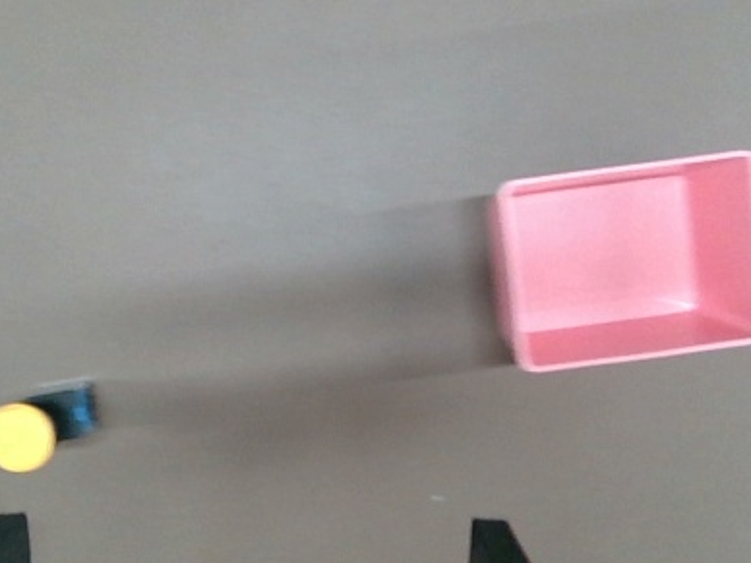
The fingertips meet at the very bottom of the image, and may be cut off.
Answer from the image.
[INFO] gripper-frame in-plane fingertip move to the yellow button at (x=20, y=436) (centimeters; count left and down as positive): 14.7, 6.5
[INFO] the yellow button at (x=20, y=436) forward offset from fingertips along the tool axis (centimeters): 24.9
